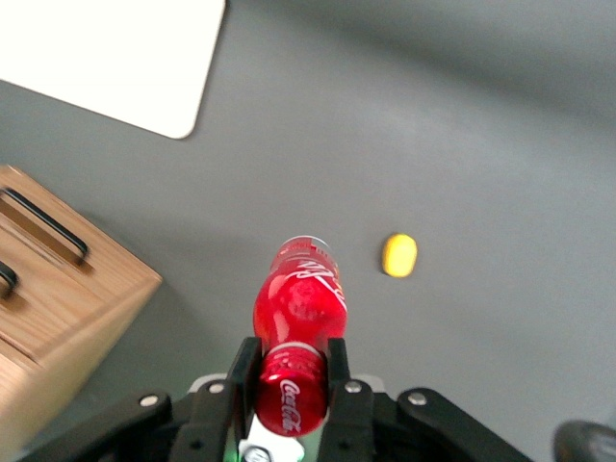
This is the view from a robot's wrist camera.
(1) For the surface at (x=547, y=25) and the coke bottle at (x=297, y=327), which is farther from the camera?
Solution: Farther: the surface at (x=547, y=25)
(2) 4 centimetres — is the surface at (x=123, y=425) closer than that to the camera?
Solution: no
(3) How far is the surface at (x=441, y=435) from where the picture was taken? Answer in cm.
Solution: Maybe 8.7 centimetres.
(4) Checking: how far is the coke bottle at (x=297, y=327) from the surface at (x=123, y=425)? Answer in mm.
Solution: About 80 millimetres apart.
